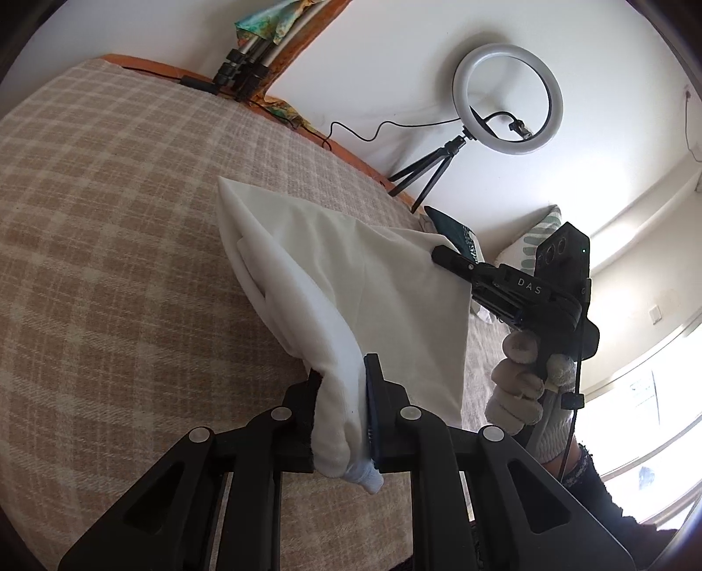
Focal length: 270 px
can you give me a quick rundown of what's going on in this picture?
a black gripper is holding a piece of white fabric over a brown and beige checked surface. on the right, a gloved hand holds another black device that has hold of the fabric too. a ring light on a tripod stands near the wall in the background.
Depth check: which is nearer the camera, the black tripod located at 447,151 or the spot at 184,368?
the spot at 184,368
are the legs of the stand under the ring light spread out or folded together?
they're spread out.
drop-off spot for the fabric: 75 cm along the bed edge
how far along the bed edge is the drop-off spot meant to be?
it's meant to be 75 cm along the bed edge.
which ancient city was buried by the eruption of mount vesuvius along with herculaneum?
it was pompeii, buried in 79 ad.
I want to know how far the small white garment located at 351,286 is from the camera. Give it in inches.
7.4in
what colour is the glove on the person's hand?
white or light grey
